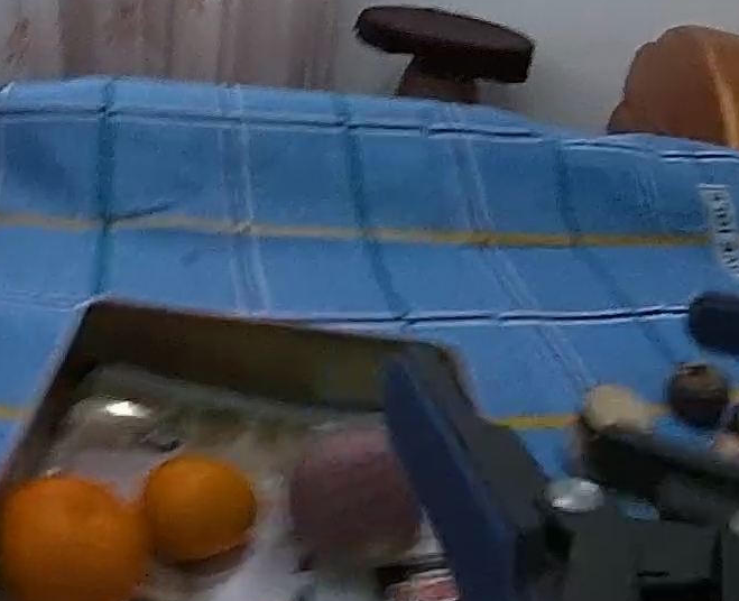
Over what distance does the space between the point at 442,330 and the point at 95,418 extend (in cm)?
18.0

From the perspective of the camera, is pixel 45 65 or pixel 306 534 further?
pixel 45 65

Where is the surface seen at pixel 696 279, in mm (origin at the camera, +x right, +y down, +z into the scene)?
(239, -4, 456)

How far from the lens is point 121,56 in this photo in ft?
4.23

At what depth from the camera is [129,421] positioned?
0.25 metres

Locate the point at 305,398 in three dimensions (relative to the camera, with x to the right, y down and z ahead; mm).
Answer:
(-25, 40, 281)

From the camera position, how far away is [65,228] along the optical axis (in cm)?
35.9

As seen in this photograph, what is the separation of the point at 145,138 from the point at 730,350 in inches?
13.45

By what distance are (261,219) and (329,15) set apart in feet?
7.19

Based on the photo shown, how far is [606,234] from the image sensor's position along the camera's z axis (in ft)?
1.55

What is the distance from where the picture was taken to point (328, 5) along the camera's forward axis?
2320 mm

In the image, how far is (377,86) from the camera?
8.279ft

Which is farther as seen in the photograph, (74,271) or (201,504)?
(74,271)

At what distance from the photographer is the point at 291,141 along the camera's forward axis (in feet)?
1.38

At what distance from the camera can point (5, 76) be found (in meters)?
1.05

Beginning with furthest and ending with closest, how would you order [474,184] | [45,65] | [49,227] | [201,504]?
[45,65]
[474,184]
[49,227]
[201,504]

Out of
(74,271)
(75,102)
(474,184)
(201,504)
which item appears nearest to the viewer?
(201,504)

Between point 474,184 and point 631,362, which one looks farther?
point 474,184

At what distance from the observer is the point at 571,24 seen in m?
2.37

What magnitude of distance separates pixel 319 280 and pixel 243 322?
11.7 centimetres

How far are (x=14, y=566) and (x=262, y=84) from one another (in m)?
2.10

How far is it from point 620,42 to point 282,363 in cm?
250.0

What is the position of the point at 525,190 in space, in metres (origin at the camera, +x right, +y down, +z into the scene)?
(0.109, -0.071, 0.459)
